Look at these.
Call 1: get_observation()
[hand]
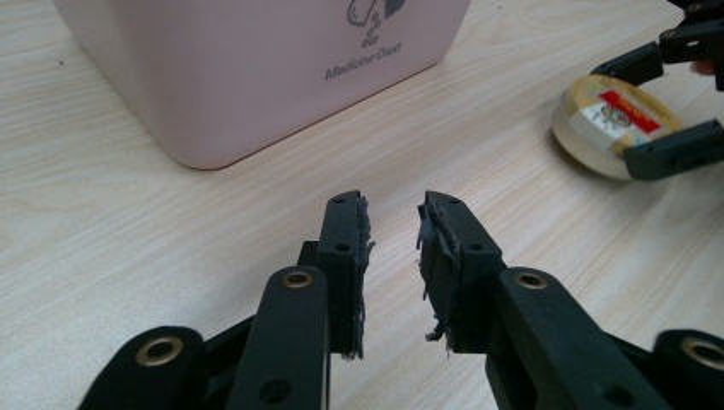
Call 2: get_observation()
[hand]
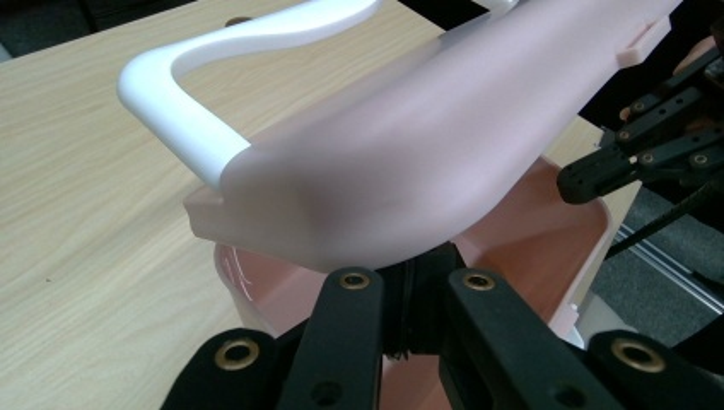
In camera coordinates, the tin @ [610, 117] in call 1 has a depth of 8.3 inches.
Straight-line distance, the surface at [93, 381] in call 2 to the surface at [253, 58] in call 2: 14.7 inches.
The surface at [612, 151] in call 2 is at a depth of 8.8 inches.
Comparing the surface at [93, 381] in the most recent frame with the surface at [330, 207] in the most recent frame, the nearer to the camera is the surface at [330, 207] in the most recent frame.
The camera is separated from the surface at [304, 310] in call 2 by 12.0 inches.
